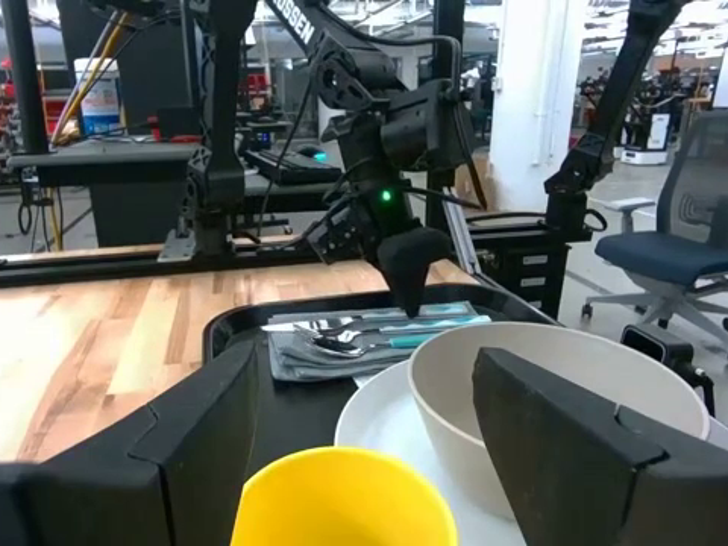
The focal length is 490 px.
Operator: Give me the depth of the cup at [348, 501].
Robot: About 9.5 in.
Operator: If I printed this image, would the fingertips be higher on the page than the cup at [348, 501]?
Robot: Yes.
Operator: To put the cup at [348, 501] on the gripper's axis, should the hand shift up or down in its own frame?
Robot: Down.
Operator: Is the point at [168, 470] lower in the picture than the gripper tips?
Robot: Yes.
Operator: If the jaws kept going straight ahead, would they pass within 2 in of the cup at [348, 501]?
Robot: No.
